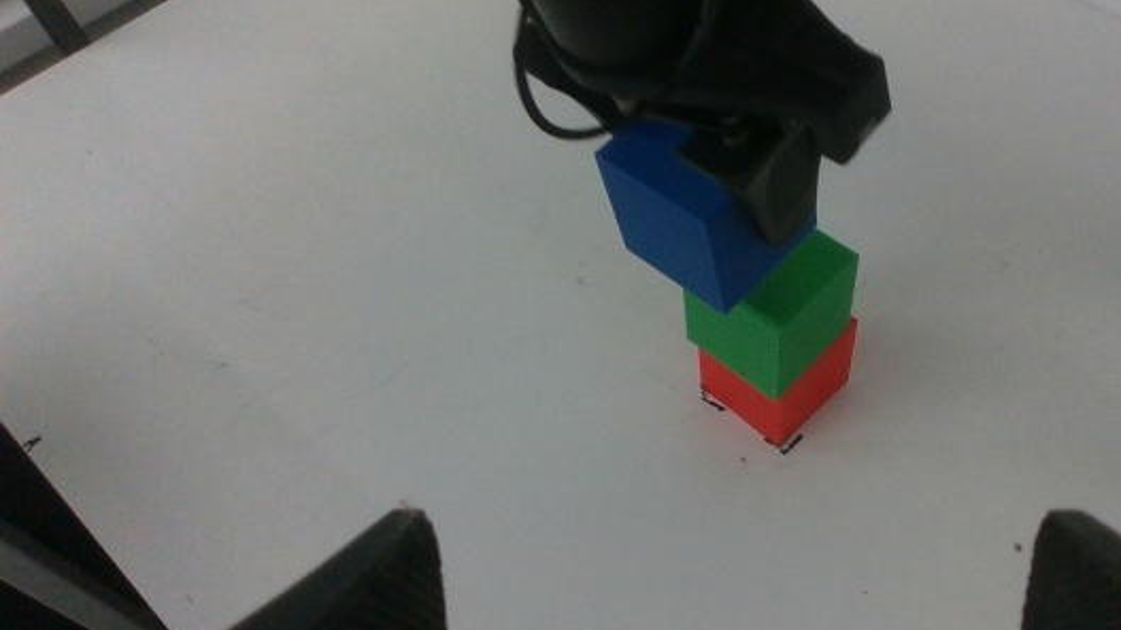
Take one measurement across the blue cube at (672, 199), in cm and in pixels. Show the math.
True span ≈ 7.1 cm
Edge pixels: (603, 148), (769, 271)
Span in pixels = √((769 - 603)² + (271 - 148)²) = 207 px
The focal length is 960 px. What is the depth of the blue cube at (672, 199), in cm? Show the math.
Distance from the camera = focal length · true span / span in pixels = 960 · 7.1 / 207 = 32.9 cm
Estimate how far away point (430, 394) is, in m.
0.472
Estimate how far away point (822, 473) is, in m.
0.436
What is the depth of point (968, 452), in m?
0.439
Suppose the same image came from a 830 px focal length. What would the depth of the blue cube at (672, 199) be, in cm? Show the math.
Distance from the camera = focal length · true span / span in pixels = 830 · 7.1 / 207 = 28.5 cm
